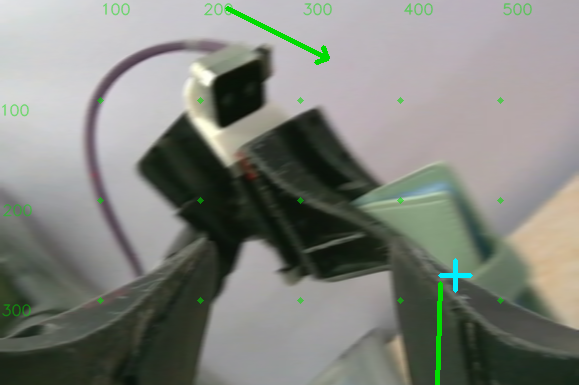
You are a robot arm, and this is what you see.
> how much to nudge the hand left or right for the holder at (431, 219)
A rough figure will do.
59 mm to the right, more or less.
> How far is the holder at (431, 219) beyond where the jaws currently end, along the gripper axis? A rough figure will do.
Around 41 mm forward.
